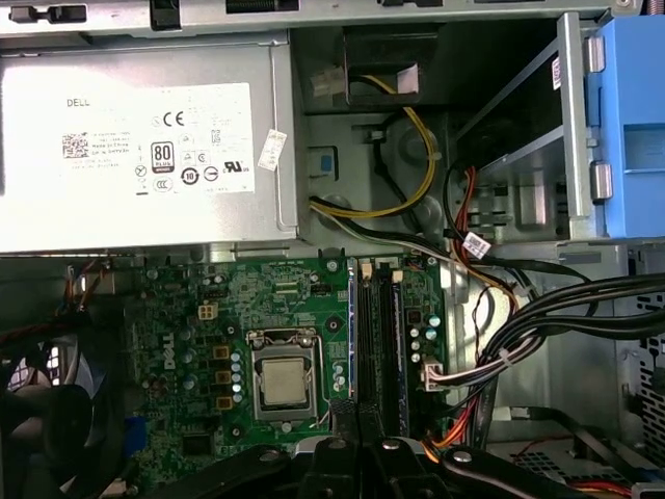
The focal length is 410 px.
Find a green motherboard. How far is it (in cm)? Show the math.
Pixel: (241, 350)
Edge pixels: (133, 380), (416, 362)
Size in pixels = √((416 - 133)² + (380 - 362)²) = 284 px
Physical size ≈ 20.6 cm
Depth = focal length · physical size / size in pixels = 410 · 20.6 / 284 = 29.7 cm
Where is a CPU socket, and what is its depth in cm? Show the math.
Pixel: (285, 376)
Edge pixels: (281, 330), (284, 420)
Size in pixels = √((284 - 281)² + (420 - 330)²) = 90 px
Physical size ≈ 6.5 cm
Depth = focal length · physical size / size in pixels = 410 · 6.5 / 90 = 29.6 cm
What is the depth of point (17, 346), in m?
0.17
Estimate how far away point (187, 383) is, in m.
0.30
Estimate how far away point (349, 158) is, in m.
0.31
